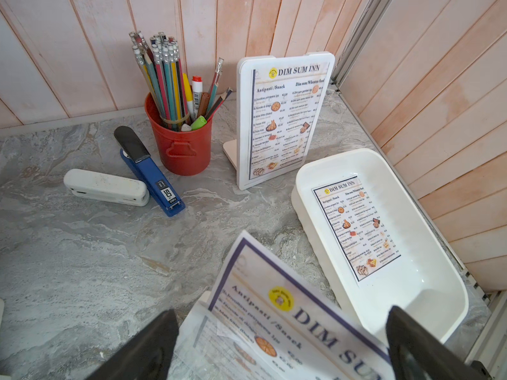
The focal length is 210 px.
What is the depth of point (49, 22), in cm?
28.9
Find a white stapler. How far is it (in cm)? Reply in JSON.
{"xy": [105, 186], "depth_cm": 31.3}
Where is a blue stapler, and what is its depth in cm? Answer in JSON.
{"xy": [152, 179], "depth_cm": 33.2}
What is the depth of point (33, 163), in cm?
33.0
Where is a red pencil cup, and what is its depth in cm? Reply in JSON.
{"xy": [182, 148], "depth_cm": 32.8}
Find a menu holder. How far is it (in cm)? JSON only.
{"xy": [284, 119], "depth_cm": 35.3}
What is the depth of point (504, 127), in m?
0.441
